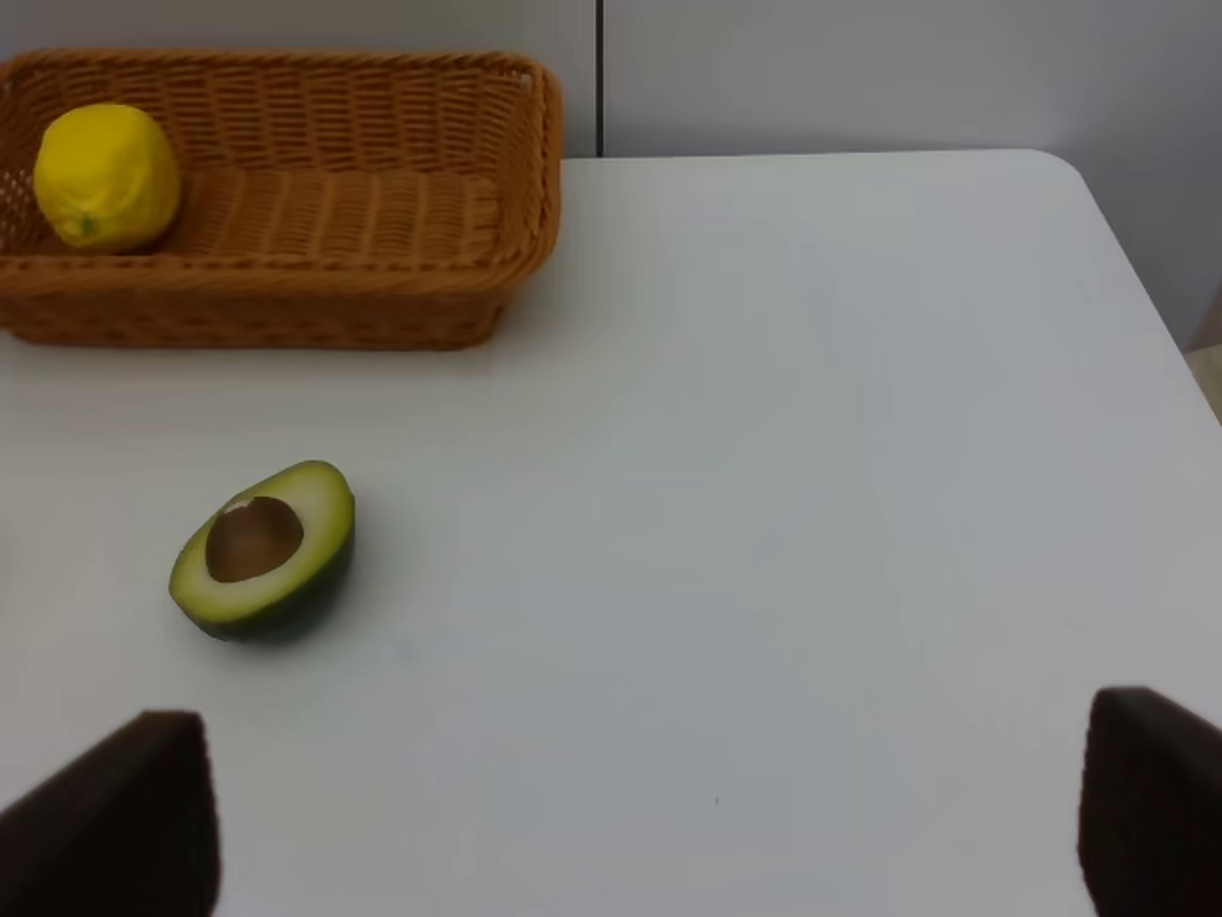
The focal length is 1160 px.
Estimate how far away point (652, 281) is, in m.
0.609
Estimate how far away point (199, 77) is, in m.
0.626
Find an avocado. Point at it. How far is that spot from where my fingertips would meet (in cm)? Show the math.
Where the fingertips would meet: pixel (639, 750), depth ≈ 12.0 cm
Avocado: pixel (260, 547), depth ≈ 42.8 cm
Ahead = object depth - fingertip depth = 42.8 - 12.0 = 30.8 cm
Right of the fingertips ≈ -13.3 cm
Down from the fingertips ≈ 0.2 cm
Total distance = √(ahead² + right² + down²) = √(30.8² + (-13.3)² + 0.2²) = 33.5 cm
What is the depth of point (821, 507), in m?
0.505
